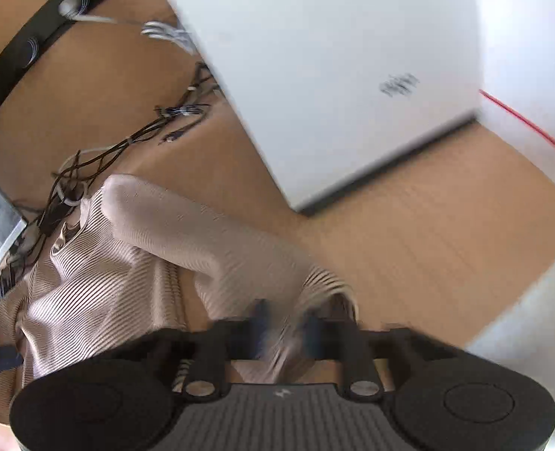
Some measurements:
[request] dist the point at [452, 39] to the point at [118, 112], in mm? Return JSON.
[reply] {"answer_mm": 519}
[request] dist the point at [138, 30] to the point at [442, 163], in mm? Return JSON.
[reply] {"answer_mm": 497}
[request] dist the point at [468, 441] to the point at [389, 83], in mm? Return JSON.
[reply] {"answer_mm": 164}
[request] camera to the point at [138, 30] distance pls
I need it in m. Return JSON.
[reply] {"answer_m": 0.350}
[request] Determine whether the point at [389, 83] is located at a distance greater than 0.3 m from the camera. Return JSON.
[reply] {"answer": false}
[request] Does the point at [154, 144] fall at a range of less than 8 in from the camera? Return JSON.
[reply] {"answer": false}
